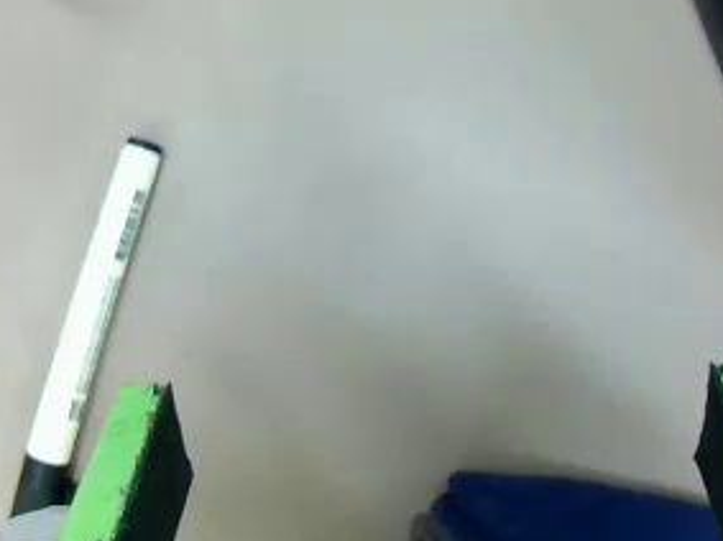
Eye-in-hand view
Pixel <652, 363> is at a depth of twenty-five centimetres.
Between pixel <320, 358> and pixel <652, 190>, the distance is ten centimetres.
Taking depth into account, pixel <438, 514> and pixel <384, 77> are twelve centimetres apart.
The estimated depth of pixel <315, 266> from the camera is twenty-four centimetres.
